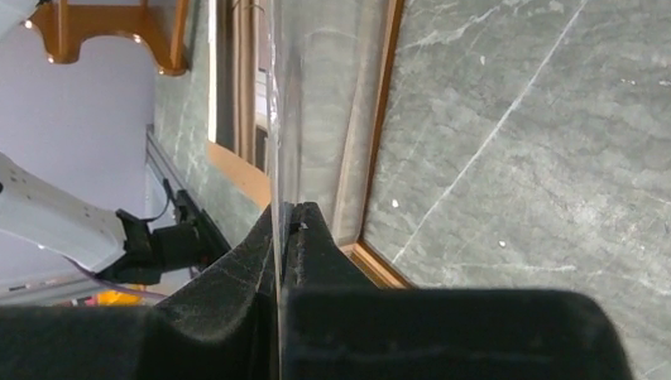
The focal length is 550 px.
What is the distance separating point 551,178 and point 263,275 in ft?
0.784

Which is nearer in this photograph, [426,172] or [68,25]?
[426,172]

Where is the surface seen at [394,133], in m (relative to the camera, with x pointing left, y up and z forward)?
(-0.043, 0.042, 0.397)

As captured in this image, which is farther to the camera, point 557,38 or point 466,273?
point 466,273

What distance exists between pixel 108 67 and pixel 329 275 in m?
0.880

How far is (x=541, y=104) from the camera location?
0.291 metres

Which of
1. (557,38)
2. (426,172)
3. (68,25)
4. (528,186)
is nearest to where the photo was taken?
(557,38)

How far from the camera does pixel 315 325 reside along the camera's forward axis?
0.033 metres

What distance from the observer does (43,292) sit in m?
1.046

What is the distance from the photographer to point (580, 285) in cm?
29.1

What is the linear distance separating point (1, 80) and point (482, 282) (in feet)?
2.525

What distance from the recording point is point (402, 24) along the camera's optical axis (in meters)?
0.371

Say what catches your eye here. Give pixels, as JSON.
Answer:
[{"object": "clear pane", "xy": [327, 32]}]

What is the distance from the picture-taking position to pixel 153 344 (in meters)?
0.036

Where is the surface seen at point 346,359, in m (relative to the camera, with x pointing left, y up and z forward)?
(-0.001, -0.010, 0.032)

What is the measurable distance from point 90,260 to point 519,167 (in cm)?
53.4

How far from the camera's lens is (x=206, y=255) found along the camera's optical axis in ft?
2.456

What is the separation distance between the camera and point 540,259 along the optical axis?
0.310m
